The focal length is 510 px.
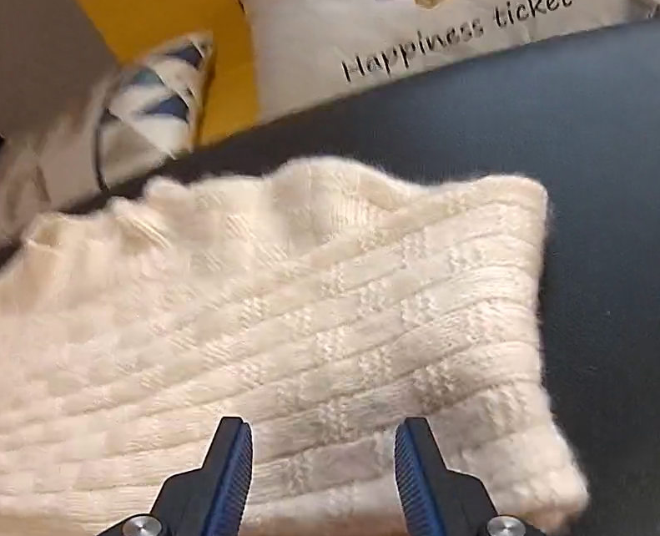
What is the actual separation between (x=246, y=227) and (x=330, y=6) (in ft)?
1.363

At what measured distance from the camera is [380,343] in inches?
6.86

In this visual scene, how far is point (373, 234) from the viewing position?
20.8cm

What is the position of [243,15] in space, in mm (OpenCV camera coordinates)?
(-135, -402, 738)

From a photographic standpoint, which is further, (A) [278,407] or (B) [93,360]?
(B) [93,360]

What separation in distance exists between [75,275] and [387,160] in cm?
20.9

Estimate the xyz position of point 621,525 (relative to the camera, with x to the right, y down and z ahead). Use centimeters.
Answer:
(9.6, 8.3, 13.2)

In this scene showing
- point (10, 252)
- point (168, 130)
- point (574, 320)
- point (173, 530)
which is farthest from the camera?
point (168, 130)

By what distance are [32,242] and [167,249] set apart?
4.91 inches

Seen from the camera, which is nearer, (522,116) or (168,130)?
(522,116)

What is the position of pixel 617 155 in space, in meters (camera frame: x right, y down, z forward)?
(0.134, -0.053, 0.209)

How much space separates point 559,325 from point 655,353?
0.130 ft

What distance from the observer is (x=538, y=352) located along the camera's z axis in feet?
0.488

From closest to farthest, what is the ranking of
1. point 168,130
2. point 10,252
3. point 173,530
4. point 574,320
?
point 173,530 < point 574,320 < point 10,252 < point 168,130

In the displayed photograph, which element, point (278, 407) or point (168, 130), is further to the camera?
point (168, 130)

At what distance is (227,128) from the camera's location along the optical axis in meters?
0.690

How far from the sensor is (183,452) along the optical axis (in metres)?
0.203

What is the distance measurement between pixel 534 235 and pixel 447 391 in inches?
2.66

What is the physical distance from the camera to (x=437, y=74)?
29.2cm

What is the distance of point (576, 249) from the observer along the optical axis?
0.195 meters

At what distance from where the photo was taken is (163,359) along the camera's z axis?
239 mm

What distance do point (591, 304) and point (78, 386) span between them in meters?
0.257

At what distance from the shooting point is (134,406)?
9.08 inches
